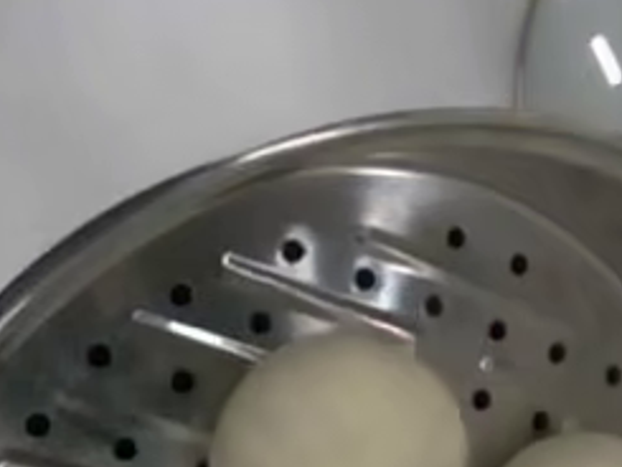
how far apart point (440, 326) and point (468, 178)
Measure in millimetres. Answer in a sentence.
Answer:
Measured in 3D, the distance from point (440, 326) to point (468, 178) is 47 mm.
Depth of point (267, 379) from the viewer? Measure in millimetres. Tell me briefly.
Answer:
Measured from the camera, point (267, 379) is 225 mm away.
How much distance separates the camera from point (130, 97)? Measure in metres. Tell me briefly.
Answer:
Point (130, 97) sits 0.384 m from the camera.
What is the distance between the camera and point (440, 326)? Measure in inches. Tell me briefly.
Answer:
Point (440, 326) is at a depth of 10.4 in.
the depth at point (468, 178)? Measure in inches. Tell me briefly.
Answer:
The range from the camera to point (468, 178) is 10.4 in.
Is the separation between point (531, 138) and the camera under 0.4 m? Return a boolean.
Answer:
True
